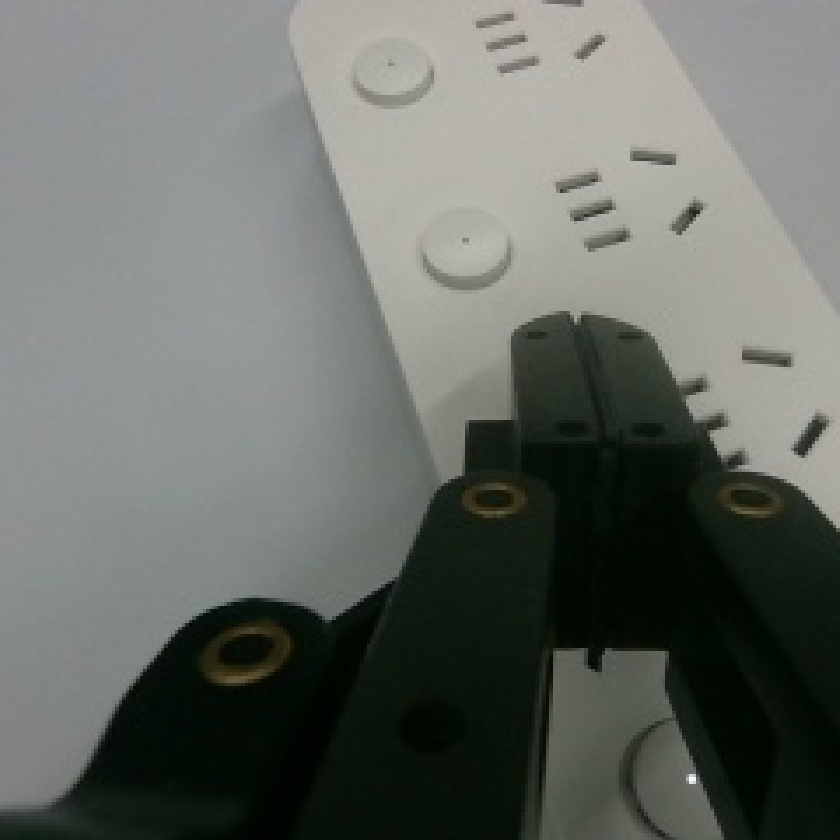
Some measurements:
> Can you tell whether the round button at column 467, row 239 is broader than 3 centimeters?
no
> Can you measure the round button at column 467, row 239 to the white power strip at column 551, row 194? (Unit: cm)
approx. 1.8 centimeters
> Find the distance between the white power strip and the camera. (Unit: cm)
approx. 13.2 centimeters
